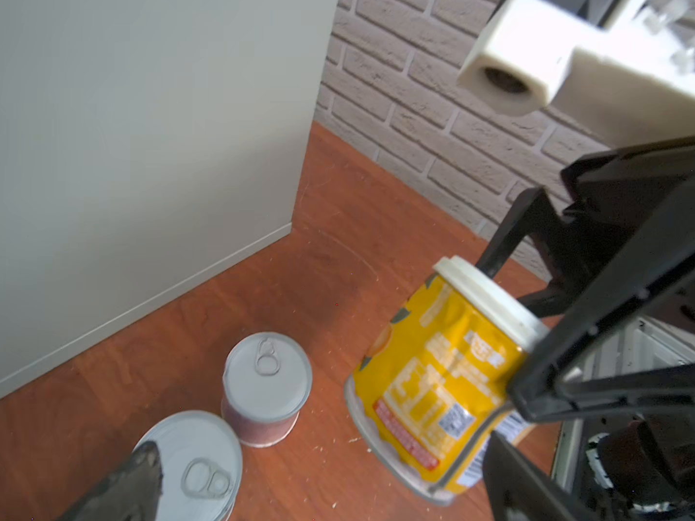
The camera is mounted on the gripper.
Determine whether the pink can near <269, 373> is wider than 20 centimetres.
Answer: No
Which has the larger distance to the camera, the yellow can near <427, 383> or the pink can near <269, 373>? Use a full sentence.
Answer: Of the pair the yellow can near <427, 383> and the pink can near <269, 373>, the one farther out is the pink can.
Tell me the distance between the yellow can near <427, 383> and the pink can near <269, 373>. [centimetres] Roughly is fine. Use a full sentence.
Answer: Between the yellow can near <427, 383> and the pink can near <269, 373>, the distance is 19 centimetres.
